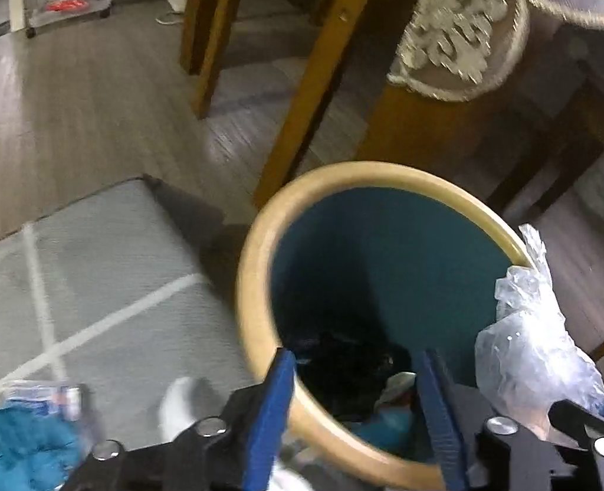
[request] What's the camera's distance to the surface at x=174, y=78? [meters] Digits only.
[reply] 0.815
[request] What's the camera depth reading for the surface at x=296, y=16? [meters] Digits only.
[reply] 1.293
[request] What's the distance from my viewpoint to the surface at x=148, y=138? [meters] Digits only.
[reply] 0.661
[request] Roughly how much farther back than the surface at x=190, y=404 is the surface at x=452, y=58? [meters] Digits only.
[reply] 0.102
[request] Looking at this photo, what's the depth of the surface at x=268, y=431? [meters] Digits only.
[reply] 0.083
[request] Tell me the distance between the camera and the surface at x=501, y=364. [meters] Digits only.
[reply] 0.157
